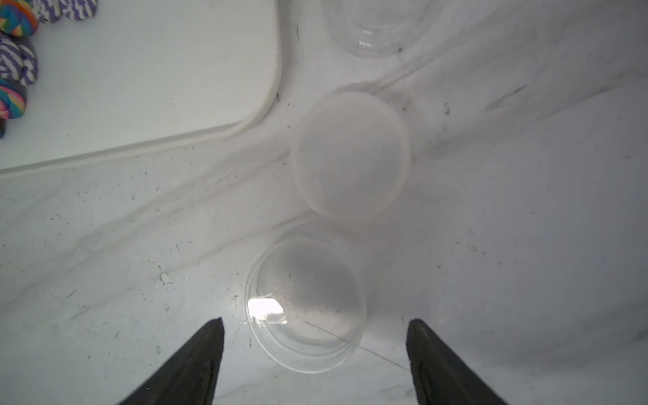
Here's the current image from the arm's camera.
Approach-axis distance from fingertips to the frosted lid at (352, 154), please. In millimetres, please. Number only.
51

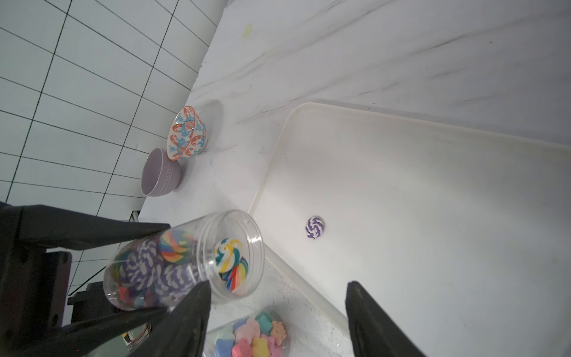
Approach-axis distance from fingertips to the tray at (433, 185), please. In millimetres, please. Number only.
113

